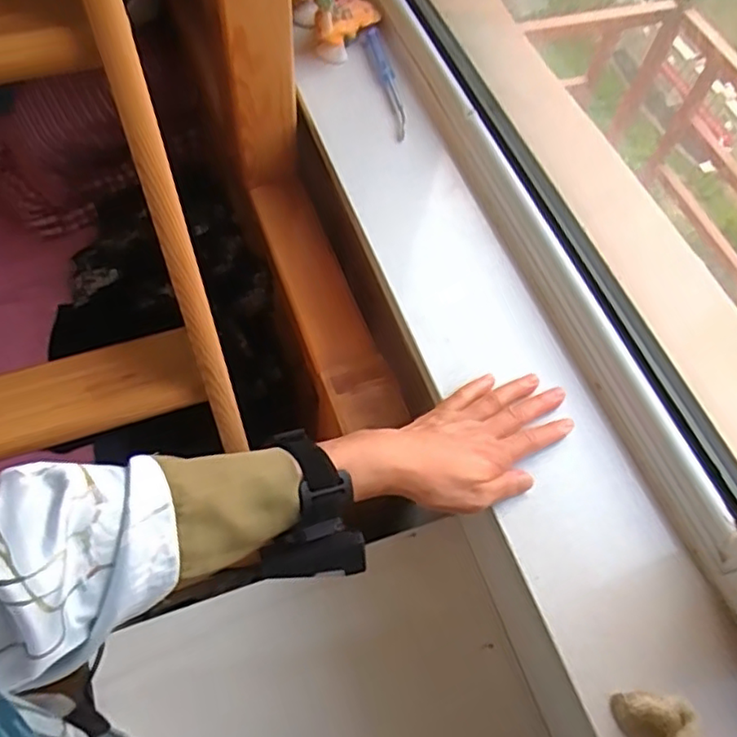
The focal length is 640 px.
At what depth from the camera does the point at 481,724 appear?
2.034ft

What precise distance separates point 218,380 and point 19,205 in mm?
848

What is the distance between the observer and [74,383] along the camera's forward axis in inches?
21.56

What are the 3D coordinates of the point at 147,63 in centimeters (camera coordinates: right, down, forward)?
(-36.0, -49.5, 104.3)

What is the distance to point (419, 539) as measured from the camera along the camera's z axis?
0.680m

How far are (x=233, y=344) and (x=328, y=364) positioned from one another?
1.364 feet

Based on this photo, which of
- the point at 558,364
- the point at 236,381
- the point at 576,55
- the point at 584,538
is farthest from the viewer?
the point at 576,55

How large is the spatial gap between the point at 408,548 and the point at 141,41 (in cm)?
87.8

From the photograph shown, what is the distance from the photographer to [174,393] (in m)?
0.558

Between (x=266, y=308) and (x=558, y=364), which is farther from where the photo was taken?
(x=266, y=308)

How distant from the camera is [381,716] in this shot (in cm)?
62.6

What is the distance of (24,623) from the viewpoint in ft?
0.943

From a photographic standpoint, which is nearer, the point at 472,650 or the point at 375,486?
the point at 375,486

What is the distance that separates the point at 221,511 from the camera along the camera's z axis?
37.1cm

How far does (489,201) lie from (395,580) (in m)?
0.394

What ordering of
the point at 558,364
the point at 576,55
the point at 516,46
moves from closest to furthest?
the point at 558,364 → the point at 516,46 → the point at 576,55

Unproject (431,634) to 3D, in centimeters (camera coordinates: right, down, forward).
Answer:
(6.4, 26.9, 64.5)

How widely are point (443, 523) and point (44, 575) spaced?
463 mm

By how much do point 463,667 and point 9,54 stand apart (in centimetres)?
63.1

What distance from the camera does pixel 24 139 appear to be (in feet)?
3.673

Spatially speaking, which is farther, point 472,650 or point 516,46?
point 516,46

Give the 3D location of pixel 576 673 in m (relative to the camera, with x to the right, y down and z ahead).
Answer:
(0.144, 0.211, 0.442)

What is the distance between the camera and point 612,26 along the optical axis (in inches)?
47.57
